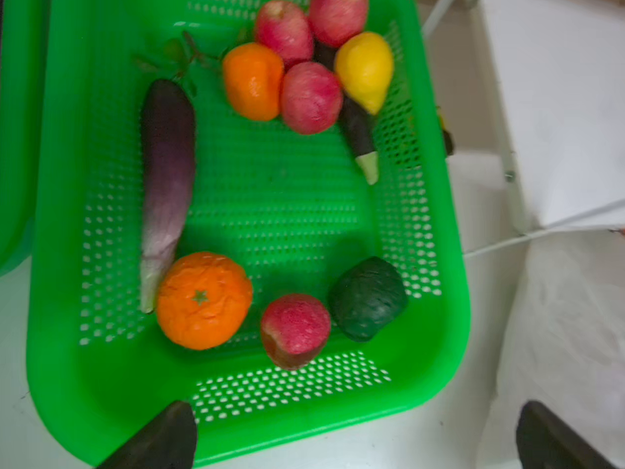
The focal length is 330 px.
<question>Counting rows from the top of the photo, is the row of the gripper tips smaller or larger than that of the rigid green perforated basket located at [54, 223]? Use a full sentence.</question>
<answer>The row number is larger for the gripper tips.</answer>
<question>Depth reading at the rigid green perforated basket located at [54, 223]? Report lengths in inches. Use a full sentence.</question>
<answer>The camera is separated from the rigid green perforated basket by 6.9 inches.</answer>
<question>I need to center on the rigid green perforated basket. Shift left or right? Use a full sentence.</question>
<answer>Measured against the claw, the rigid green perforated basket lies left.</answer>
